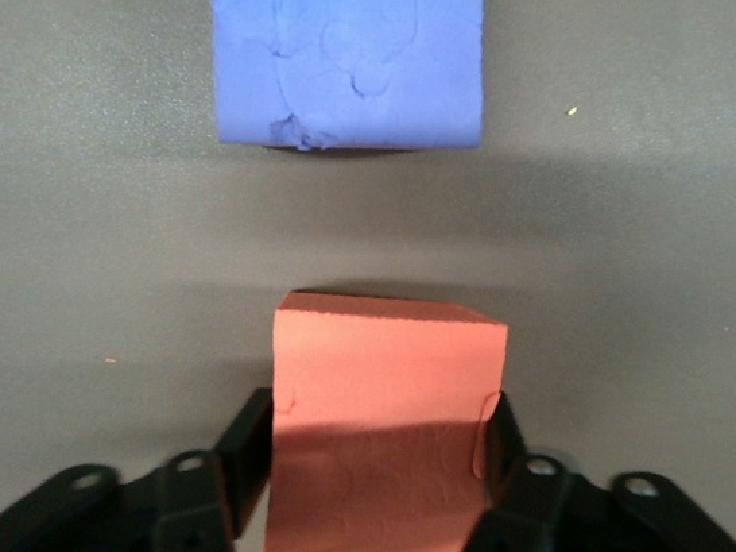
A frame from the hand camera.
Prompt: In tool terms, how much left/right and up/down until the tool tip points at the purple-blue cube located at <349, 7>? Roughly is fine.
Response: 0 centimeters left; 12 centimeters up.

Prompt: Work out how far the gripper fingertips are from the orange block located at <388, 385>. Roughly is fine.
Response: 4 centimeters.

Prompt: Find the distance between the purple-blue cube located at <349, 7> and the camera. Roughly is fine.
Response: 12 centimeters.

